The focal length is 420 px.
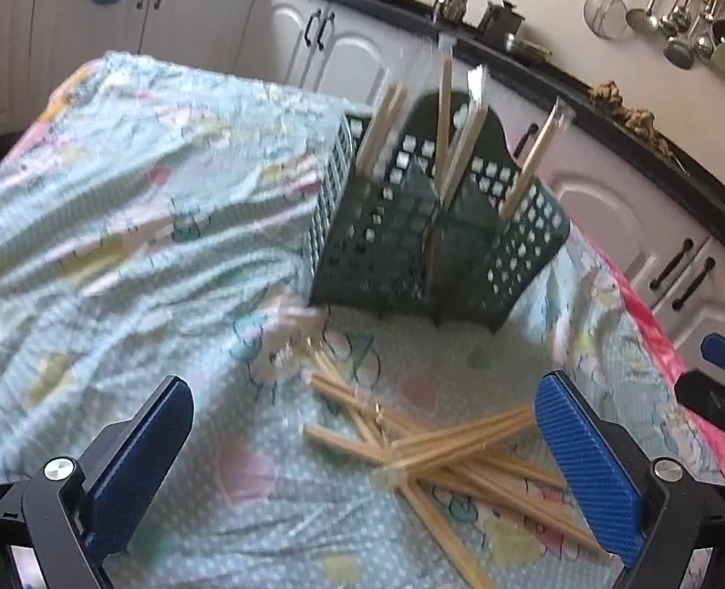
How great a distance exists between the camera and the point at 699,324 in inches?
24.54

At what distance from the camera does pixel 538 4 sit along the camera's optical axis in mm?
1091

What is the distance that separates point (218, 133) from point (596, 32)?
4.053ft

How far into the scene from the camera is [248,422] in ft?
0.717

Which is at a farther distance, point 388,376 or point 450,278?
point 450,278

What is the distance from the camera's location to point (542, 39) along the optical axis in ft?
3.719

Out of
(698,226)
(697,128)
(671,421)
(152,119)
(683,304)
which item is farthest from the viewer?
(697,128)

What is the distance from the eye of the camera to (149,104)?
436mm

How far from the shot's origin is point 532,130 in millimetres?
771

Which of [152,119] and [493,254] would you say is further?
[152,119]

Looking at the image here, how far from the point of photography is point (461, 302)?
1.085ft

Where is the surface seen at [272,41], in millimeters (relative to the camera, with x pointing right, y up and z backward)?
(-315, 876, -1263)

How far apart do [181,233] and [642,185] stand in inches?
29.95

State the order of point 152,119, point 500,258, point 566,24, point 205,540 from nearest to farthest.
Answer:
point 205,540
point 500,258
point 152,119
point 566,24

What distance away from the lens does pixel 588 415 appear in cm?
9.2

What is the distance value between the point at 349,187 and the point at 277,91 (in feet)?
1.502

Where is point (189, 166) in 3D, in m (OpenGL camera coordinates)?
(-0.165, 0.121, -0.368)

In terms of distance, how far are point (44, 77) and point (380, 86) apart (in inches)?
43.04

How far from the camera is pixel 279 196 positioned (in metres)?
0.375

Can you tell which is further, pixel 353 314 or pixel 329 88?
pixel 329 88

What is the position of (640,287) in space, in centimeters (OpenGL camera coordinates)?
(54.5, 0.6, -70.2)

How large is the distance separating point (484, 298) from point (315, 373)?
15.3cm

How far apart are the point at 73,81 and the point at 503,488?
661 millimetres
